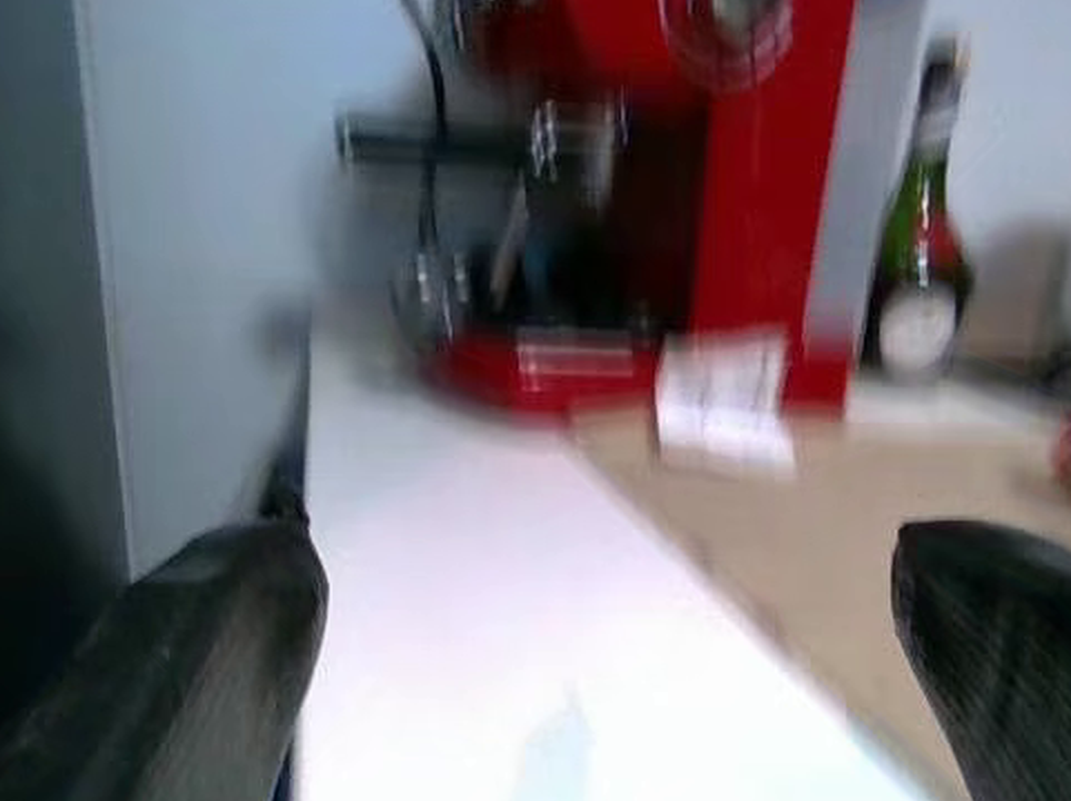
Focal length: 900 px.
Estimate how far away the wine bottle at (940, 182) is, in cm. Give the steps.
Physical span ≈ 22.1 cm
Opposite edges: (904, 378), (963, 63)
Apparent span = √((963 - 904)² + (378 - 63)²) = 320 px
Distance from the camera = focal length · physical span / apparent span = 900 · 22.1 / 320 = 62.2 cm
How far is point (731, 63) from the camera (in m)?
0.451
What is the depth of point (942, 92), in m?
0.625
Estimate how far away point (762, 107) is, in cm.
46.4
